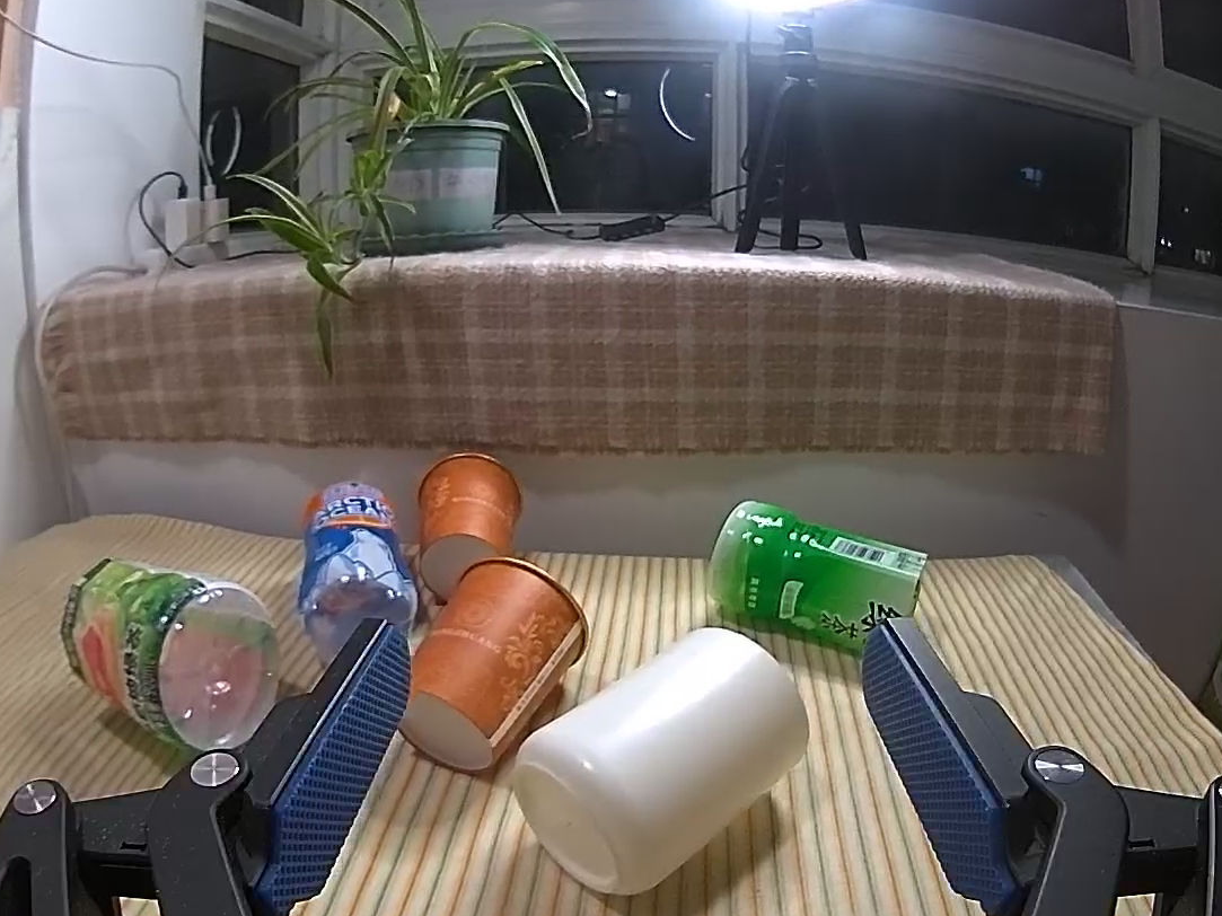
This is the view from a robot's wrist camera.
Question: In a 1x2 grid whose cells are indexed by decreasing x, which cell contains the potted plant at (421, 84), column 0 or column 1?
Answer: Column 1.

Question: If the picture were rotated 90 degrees to the left, would the green bottle at (784, 573) sit below or above the potted plant?
Answer: Above.

Question: If the image were rotated 180 degrees, which side of the orange cup at (509, 634) would the green bottle at (784, 573) be on, right or left?
Answer: Left.

